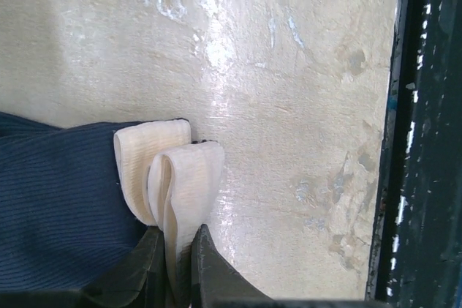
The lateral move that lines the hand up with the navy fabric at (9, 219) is 70 millimeters to the left.
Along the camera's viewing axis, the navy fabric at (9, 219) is 128 millimeters out.
